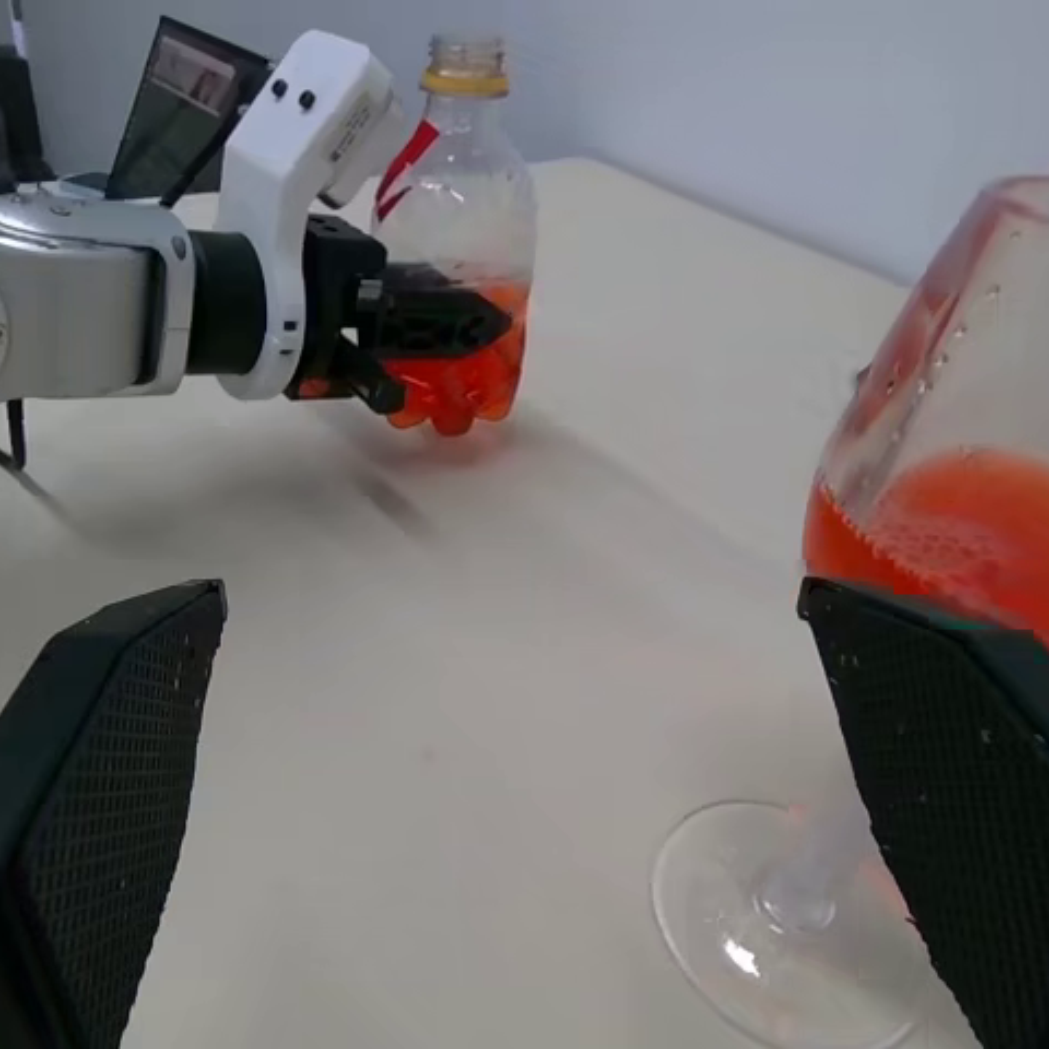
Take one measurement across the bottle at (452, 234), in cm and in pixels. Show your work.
Real size ~ 5.7 cm
Edge pixels: (374, 234), (534, 234)
Apparent size = 534 - 374 = 160 px
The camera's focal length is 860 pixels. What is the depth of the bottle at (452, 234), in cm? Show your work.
Depth = focal length * real size / apparent size = 860 * 5.7 / 160 = 30.6 cm
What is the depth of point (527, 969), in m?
0.185
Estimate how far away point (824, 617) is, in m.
0.097
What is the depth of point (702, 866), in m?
0.210
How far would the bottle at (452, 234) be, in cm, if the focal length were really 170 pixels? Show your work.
Depth = focal length * real size / apparent size = 170 * 5.7 / 160 = 6.1 cm
